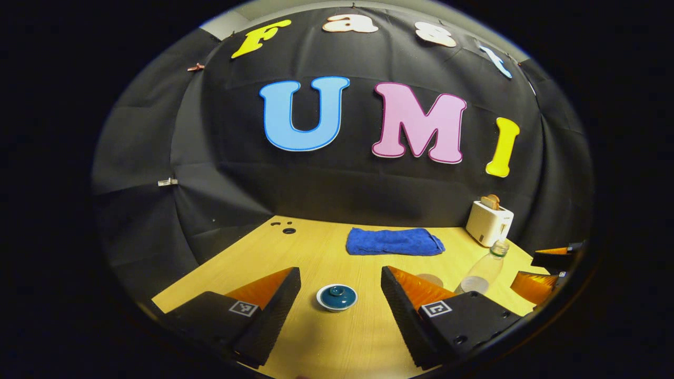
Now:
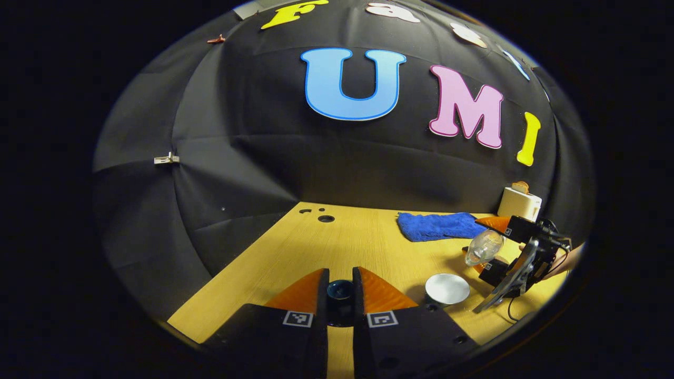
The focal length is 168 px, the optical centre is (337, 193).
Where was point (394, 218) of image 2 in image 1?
[347, 232]
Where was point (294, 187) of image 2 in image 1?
[269, 203]
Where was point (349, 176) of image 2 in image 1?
[307, 195]
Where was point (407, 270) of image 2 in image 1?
[329, 278]
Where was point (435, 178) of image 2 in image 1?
[385, 196]
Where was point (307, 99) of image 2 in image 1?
[266, 133]
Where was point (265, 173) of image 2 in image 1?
[244, 192]
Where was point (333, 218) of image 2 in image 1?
[294, 230]
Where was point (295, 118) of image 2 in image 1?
[260, 149]
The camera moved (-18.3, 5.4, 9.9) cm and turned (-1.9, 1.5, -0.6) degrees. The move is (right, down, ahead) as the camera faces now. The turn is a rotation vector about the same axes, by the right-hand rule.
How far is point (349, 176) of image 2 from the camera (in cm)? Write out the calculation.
Match in image 1: (307, 195)
Lens distortion: small
Corrected for the turn = (307, 195) rotated by (1.9, -1.5, 0.6) degrees = (302, 189)
Disparity in x = 302 - 349 = -47 px
Pixels from centre = 302 - 337 = -35 px
Depth = (focal length × move right - pixels from centre × move ahead) / disparity = (168 × (-18.3) - (-35) × 9.9) / (-47) = (-3074.4 - (-346.5)) / (-47) = -2727.9 / (-47) = 58.0 cm
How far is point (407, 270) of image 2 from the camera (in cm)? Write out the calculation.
Match in image 1: (329, 278)
Lens distortion: too large to triangulate
Depth ≈ 30.1 cm
